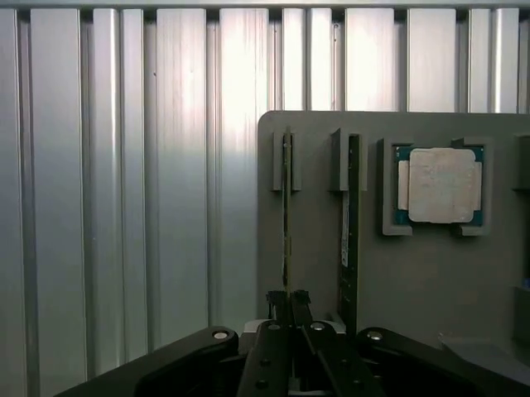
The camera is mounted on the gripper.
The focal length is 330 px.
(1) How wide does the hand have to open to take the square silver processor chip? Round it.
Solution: around 4cm
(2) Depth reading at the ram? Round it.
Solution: around 20cm
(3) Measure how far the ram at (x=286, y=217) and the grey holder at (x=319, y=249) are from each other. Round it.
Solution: around 3cm
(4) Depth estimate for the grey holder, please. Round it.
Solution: around 20cm
